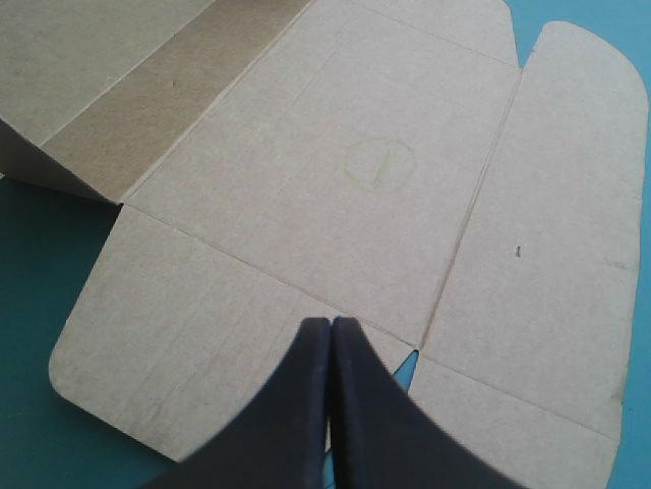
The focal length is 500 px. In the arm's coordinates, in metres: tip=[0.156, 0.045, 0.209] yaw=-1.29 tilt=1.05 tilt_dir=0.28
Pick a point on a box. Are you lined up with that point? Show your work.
Box: pixel (335, 194)
Spot straight below the gripper: (323, 481)
Gap right in the picture ≈ 0.007 m
Gap up in the picture ≈ 0.168 m
Picture right, in the arm's axes = (cos(yaw), sin(yaw)) = (cos(-1.29), sin(-1.29)) = (0.277, -0.961)
Picture up, in the arm's axes = (-sin(yaw), cos(yaw)) = (0.961, 0.277)
Move = gap right · picture right + gap up · picture up = 0.007 · (0.277, -0.961) + 0.168 · (0.961, 0.277) = (0.163, 0.040) m
Goal = tip + move = (0.156, 0.045) + (0.163, 0.040) = (0.319, 0.085) m
Length of the move = √(0.163² + 0.040²) = 0.168 m
Lined up (within 0.02 m)? 0.168 ≥ 0.02, so no
